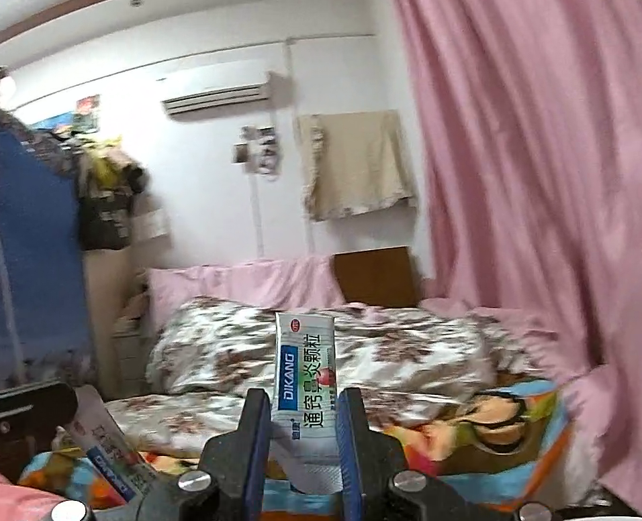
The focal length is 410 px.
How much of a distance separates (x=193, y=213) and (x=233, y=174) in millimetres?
393

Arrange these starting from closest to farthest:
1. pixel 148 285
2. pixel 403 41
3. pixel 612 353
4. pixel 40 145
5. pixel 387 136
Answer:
pixel 612 353 → pixel 40 145 → pixel 403 41 → pixel 148 285 → pixel 387 136

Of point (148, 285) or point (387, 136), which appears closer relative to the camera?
point (148, 285)

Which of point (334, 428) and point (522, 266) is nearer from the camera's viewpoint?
point (334, 428)

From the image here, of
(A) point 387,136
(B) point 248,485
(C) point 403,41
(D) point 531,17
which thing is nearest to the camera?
(B) point 248,485

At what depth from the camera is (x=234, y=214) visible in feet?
9.174

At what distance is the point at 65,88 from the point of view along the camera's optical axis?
2857 millimetres

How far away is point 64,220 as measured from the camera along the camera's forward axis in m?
1.744

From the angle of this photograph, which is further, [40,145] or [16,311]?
[40,145]

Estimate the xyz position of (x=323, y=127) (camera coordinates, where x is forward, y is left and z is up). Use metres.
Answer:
(2.788, -0.023, 0.938)

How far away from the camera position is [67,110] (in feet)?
9.259

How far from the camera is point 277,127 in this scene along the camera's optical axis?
287.5cm

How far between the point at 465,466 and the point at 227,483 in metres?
0.661

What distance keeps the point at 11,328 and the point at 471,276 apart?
1.754 metres

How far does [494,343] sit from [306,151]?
2.015 m

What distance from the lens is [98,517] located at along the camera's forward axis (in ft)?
0.207

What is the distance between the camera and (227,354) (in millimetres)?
1290

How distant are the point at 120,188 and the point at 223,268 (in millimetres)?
878

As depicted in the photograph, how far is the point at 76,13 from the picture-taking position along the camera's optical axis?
2.591m

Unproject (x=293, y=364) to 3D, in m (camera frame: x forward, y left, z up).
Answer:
(0.140, 0.010, -0.036)

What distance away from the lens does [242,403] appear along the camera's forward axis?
42.07 inches

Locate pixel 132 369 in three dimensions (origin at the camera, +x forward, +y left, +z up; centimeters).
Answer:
(214.7, 108.9, -61.6)

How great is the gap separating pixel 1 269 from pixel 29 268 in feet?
0.635
